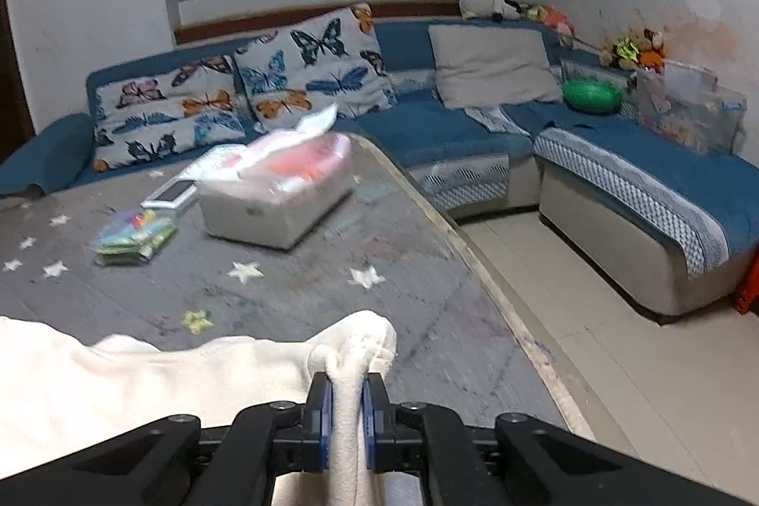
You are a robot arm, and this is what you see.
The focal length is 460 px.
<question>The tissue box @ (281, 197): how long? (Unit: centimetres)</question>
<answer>Approx. 13.8 cm</answer>
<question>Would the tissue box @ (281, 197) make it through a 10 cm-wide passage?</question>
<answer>Yes</answer>
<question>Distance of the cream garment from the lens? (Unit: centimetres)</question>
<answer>Approx. 19.4 cm</answer>
